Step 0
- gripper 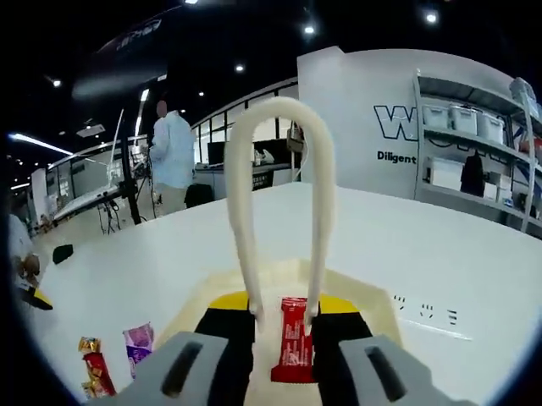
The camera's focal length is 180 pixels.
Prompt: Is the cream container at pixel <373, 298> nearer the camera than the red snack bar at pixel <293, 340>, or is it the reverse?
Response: the red snack bar

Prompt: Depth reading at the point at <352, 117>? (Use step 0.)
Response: 84.3 inches

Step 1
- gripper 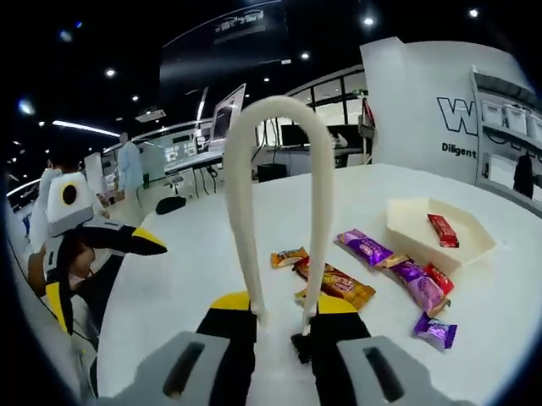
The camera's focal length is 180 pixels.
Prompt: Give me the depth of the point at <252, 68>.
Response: 18.3 inches

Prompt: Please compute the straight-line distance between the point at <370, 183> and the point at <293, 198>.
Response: 11.0 inches

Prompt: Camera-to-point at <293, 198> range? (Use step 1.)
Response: 17.2 inches

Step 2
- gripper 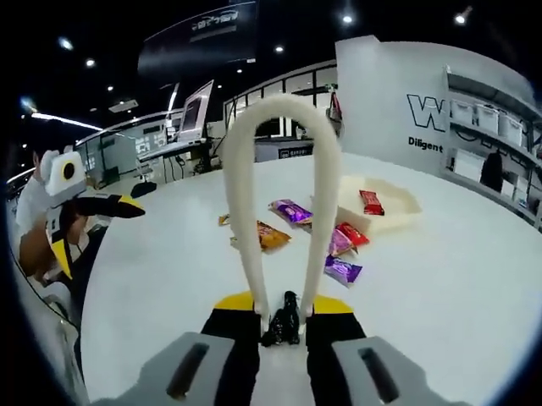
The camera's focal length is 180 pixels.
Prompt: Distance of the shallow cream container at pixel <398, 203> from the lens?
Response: 12.0 inches

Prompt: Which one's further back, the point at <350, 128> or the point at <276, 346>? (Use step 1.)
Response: the point at <350, 128>

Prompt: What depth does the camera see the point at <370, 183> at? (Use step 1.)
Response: 20.6 inches

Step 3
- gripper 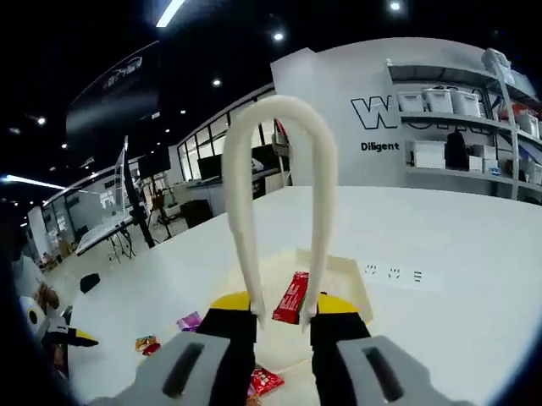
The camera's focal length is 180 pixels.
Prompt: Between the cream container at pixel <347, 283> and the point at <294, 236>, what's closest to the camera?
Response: the cream container at pixel <347, 283>

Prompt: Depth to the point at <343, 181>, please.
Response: 102.5 inches

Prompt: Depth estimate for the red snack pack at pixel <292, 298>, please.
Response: 8.5 inches

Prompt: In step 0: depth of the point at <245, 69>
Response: 107.3 inches

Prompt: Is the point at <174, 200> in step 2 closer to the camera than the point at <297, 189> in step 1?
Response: yes

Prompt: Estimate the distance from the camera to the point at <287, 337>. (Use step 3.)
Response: 6.7 inches

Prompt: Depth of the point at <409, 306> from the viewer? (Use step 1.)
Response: 4.6 inches

